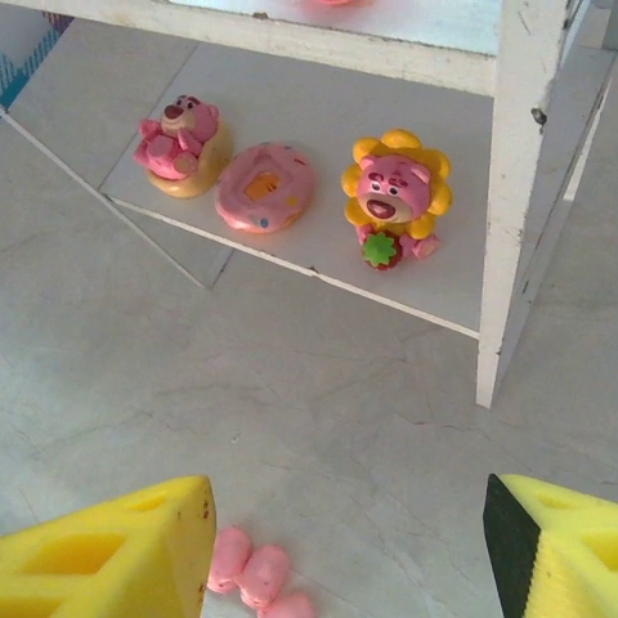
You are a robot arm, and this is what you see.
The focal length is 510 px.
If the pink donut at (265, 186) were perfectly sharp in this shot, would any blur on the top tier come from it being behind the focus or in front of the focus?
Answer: in front of the focus
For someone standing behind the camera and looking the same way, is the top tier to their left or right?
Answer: right
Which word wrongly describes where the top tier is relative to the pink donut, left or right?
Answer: left
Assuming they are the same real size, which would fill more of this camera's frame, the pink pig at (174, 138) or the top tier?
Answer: the top tier
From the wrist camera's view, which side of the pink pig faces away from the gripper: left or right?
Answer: left
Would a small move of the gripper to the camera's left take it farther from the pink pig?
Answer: no
